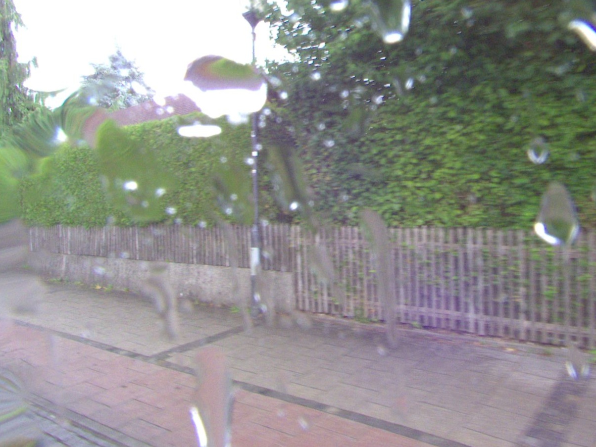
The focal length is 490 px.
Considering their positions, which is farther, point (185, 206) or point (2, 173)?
point (2, 173)

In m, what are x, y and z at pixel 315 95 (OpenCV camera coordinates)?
(0.20, -1.39, 5.48)

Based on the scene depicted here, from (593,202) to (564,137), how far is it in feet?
2.04

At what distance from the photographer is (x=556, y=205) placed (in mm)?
3999

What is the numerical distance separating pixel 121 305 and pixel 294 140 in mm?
3344

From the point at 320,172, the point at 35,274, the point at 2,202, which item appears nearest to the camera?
the point at 320,172

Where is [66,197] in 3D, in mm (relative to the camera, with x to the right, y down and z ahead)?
(-4416, -494, 9967)

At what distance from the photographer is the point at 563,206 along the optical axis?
13.0 ft

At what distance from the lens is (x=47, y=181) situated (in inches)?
416

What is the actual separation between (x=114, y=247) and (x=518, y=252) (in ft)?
22.9

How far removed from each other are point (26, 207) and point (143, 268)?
4564 mm

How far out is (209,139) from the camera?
22.1ft

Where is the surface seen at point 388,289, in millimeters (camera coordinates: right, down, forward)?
(965, 669, 5080)

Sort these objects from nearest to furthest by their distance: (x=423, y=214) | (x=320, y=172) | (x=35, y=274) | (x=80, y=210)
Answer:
(x=423, y=214), (x=320, y=172), (x=80, y=210), (x=35, y=274)

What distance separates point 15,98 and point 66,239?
10718 mm

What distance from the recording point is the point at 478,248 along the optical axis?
14.5 feet

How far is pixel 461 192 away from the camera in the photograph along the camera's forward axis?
4663 mm

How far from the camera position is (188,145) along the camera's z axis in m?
7.12

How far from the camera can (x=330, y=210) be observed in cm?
562

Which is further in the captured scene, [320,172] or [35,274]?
[35,274]

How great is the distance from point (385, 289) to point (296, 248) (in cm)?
132

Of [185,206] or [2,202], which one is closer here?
[185,206]

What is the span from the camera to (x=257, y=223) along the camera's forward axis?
6181 mm
